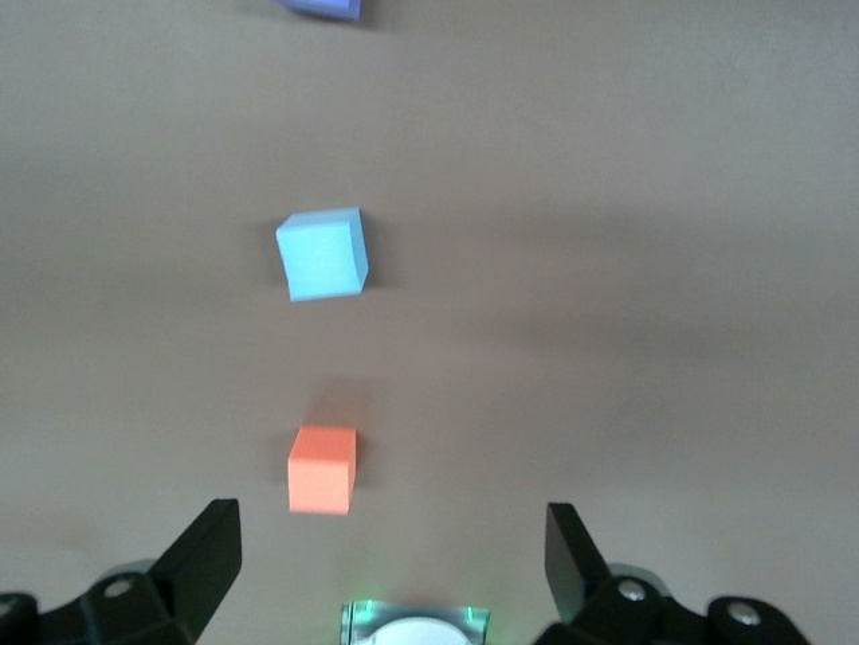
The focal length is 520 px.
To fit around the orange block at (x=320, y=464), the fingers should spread 66 millimetres.
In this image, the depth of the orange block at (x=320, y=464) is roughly 511 millimetres.
